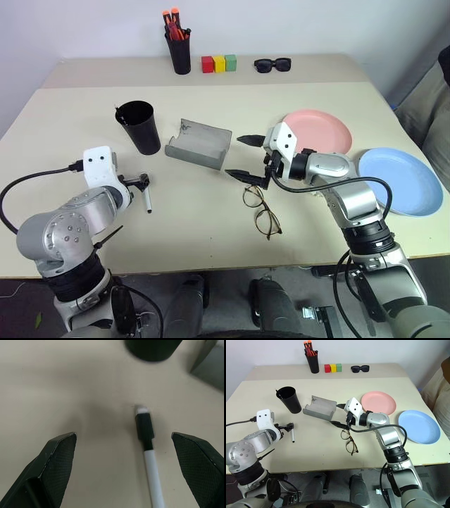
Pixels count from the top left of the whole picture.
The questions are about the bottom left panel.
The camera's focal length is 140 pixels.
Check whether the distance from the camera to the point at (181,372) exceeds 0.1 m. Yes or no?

Yes.

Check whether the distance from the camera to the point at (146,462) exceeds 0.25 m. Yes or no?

No.

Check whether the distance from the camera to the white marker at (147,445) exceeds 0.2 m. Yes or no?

No.

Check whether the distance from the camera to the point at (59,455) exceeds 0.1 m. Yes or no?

No.

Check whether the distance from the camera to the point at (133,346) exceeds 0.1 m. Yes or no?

Yes.

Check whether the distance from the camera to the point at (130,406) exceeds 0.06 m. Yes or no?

Yes.

